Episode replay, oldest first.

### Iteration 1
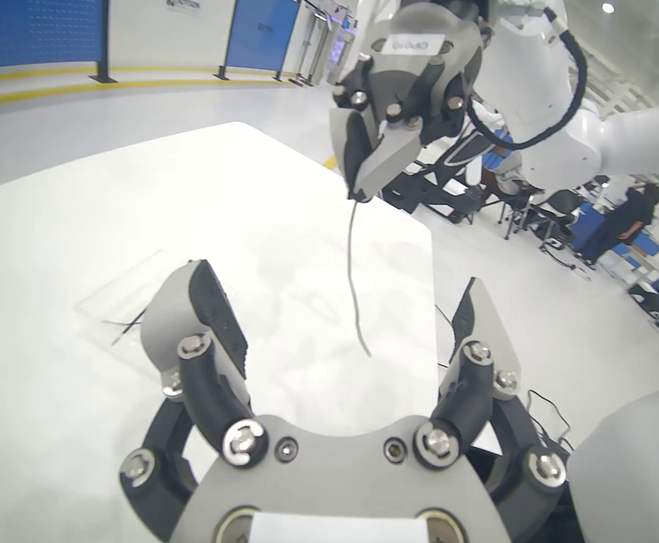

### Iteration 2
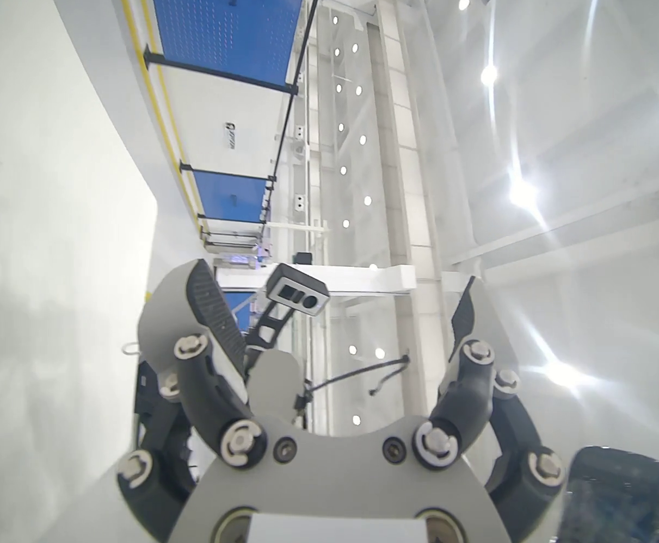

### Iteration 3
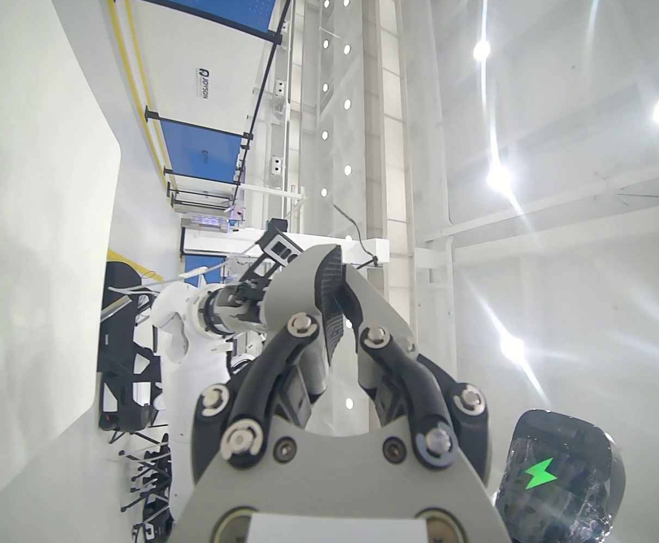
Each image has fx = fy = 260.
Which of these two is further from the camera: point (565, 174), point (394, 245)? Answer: point (394, 245)
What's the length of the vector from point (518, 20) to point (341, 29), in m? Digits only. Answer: 3.64
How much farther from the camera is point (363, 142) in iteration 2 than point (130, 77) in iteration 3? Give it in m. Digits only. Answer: 3.59
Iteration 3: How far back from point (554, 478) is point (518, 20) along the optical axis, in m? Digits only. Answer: 2.80
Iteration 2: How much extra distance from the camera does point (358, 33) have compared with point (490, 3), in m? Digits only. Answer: 1.83
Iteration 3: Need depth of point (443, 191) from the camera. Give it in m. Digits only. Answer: 4.30
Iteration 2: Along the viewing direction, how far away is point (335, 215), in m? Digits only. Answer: 6.25
